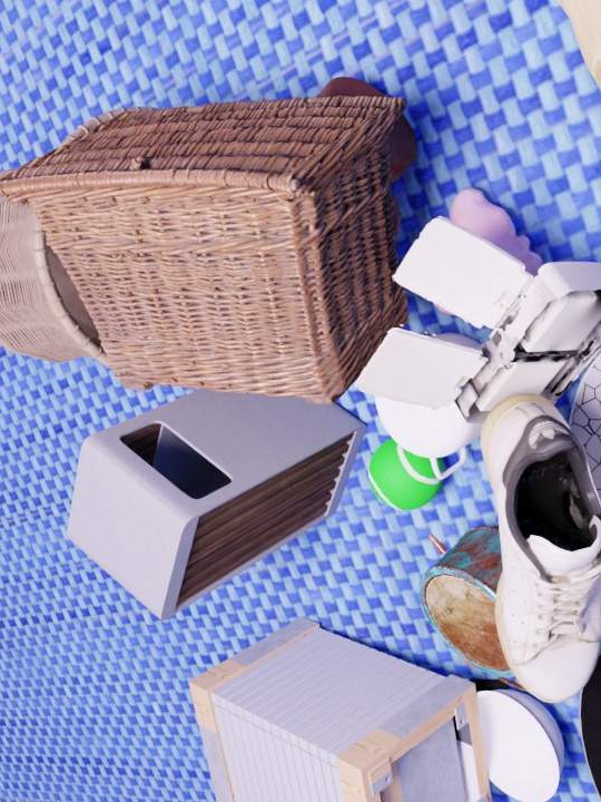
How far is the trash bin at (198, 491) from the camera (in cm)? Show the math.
Endpoints: (94, 562), (341, 406)
Physical span ≈ 25.7 cm
Span in the image = √((341 − 94)² + (562 − 406)²) = 292 px
Focal length ≈ 1020 px
Depth = focal length × physical span / span in the image = 1020 × 25.7 / 292 = 89.8 cm
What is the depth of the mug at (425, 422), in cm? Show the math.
Endpoints: (436, 336), (437, 482)
Physical span ≈ 12.0 cm
Span in the image = √((437 − 436)² + (482 − 336)²) = 146 px
Depth = focal length × physical span / span in the image = 1020 × 12.0 / 146 = 83.8 cm
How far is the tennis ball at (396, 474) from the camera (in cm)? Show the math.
Endpoints: (369, 460), (438, 493)
Physical span ≈ 6.6 cm
Span in the image = √((438 − 369)² + (493 − 460)²) = 76 px
Depth = focal length × physical span / span in the image = 1020 × 6.6 / 76 = 88.6 cm
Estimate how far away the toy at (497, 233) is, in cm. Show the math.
Endpoints: (452, 200), (543, 262)
Physical span ≈ 8.5 cm
Span in the image = √((543 − 452)² + (262 − 200)²) = 110 px
Depth = focal length × physical span / span in the image = 1020 × 8.5 / 110 = 78.8 cm
